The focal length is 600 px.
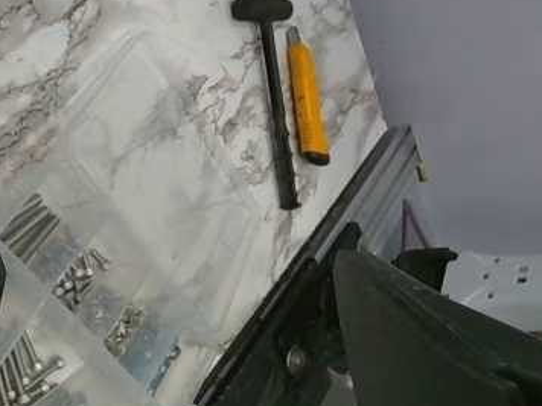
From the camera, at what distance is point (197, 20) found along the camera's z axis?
1.623 feet

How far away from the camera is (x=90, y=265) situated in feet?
1.289

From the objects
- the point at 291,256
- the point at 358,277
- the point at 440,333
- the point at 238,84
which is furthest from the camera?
the point at 291,256

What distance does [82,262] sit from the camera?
388mm

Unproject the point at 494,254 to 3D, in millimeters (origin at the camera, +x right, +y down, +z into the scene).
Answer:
(316, 74, 898)

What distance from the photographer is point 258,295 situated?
0.561m

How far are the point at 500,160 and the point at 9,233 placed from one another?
654 mm

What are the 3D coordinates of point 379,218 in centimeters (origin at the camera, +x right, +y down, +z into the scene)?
(13.3, 1.9, 76.5)

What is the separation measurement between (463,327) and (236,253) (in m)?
0.441

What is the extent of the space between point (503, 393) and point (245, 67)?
0.502m

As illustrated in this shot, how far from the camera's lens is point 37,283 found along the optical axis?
0.338m

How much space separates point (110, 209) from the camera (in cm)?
41.3

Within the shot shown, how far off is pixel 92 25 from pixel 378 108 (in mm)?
463

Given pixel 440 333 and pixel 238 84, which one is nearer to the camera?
pixel 440 333

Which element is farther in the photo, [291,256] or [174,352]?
[291,256]

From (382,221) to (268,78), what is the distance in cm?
28.7

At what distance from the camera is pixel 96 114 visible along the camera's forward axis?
405mm

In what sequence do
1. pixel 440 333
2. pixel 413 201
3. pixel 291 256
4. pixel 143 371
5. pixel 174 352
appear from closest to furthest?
pixel 440 333
pixel 143 371
pixel 174 352
pixel 291 256
pixel 413 201

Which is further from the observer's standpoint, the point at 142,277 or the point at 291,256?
the point at 291,256

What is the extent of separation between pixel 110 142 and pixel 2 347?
0.529 feet

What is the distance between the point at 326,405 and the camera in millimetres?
654

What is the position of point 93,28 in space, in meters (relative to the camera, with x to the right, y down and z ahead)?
(-0.125, -0.123, 0.404)

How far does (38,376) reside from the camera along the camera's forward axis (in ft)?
1.169
